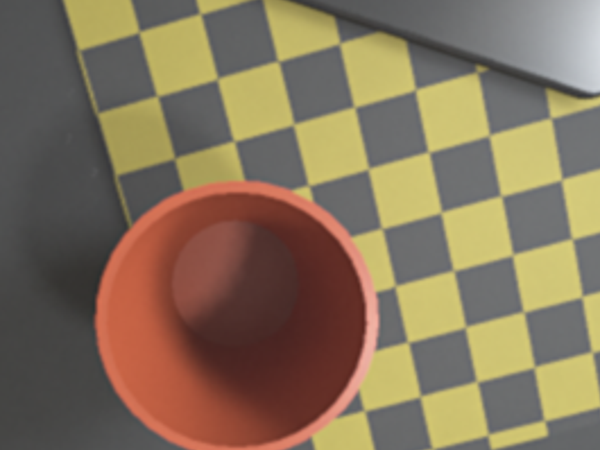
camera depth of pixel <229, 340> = 295 mm
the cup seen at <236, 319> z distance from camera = 295 mm
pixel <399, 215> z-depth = 303 mm
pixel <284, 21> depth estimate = 295 mm
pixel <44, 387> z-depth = 295 mm
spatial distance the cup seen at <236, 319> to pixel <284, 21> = 114 mm
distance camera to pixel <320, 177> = 299 mm
